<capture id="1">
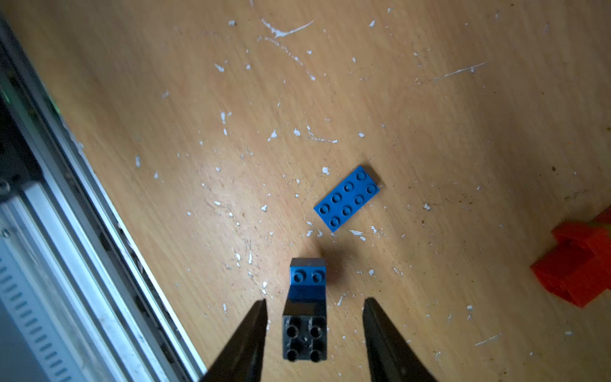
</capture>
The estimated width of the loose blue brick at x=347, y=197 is 3.2 cm.
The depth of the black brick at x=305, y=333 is 14.4 cm.
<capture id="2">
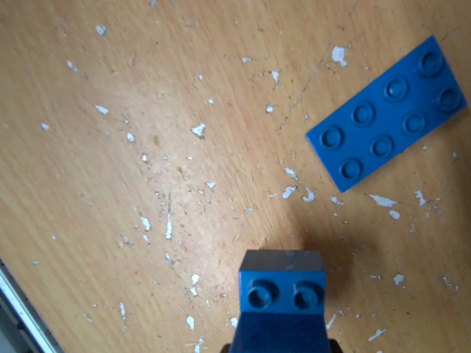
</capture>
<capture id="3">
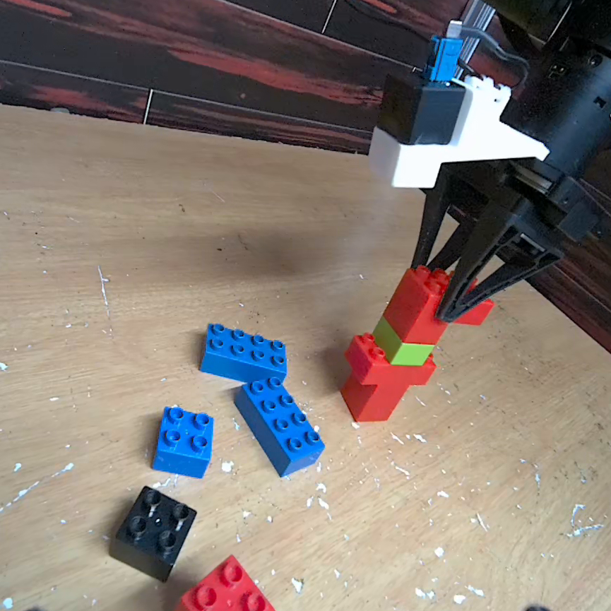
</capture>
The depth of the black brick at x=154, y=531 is 23.8 cm.
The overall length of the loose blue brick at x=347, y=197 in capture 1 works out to 6.3 cm.
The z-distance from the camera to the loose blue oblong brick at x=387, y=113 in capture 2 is 10.3 cm.
